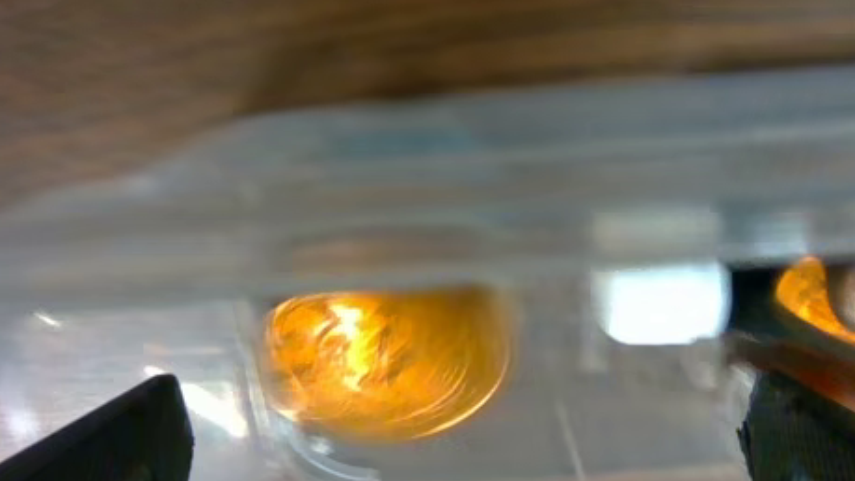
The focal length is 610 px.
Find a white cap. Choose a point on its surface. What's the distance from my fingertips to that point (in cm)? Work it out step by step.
Where the fingertips would meet: pixel (468, 405), depth ≈ 9.5 cm
White cap: pixel (664, 302), depth ≈ 12.2 cm
Forward = object depth − fingertip depth = 12.2 − 9.5 = 2.7 cm
Right of the fingertips ≈ 3.9 cm
Down from the fingertips ≈ -1.1 cm
Straight-line distance = √(forward² + right² + down²) = √(2.7² + 3.9² + (-1.1)²) = 4.9 cm
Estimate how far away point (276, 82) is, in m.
0.139
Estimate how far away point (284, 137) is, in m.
0.143
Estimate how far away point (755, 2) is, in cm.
13.3
